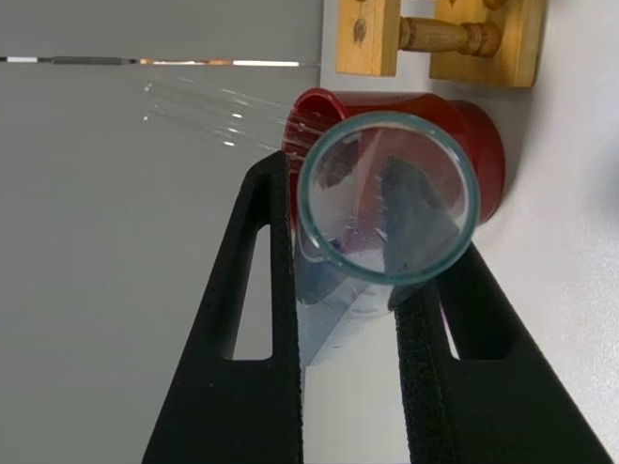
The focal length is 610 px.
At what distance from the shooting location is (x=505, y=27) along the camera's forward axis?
0.280 meters

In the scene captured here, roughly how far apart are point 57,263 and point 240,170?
0.499 feet

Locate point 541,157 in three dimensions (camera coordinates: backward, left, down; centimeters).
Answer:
(-28.8, -10.9, -3.6)

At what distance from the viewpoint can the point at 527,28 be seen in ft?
0.898

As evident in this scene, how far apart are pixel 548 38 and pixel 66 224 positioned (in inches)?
12.97

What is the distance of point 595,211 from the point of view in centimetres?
26.5

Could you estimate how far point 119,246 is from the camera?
447 mm

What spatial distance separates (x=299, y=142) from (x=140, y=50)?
16.2 cm

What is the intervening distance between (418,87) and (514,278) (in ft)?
0.418

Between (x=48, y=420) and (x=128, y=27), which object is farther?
(x=48, y=420)

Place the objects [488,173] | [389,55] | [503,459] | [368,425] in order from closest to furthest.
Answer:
[503,459], [389,55], [488,173], [368,425]

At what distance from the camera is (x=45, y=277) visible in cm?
42.9

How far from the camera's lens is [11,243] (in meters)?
0.411

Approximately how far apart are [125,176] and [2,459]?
23.6cm

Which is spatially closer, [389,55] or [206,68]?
[389,55]

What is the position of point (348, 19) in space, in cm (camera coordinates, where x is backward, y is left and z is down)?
(-25.9, -1.7, -9.2)

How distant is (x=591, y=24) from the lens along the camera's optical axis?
25.5 centimetres

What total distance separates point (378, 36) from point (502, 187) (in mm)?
112

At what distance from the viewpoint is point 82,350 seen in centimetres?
46.0

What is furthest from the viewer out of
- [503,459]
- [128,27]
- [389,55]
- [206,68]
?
[206,68]

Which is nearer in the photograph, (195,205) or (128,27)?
(128,27)

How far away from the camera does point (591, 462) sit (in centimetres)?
7.0

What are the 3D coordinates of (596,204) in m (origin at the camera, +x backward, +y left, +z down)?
(-0.265, -0.124, -0.012)
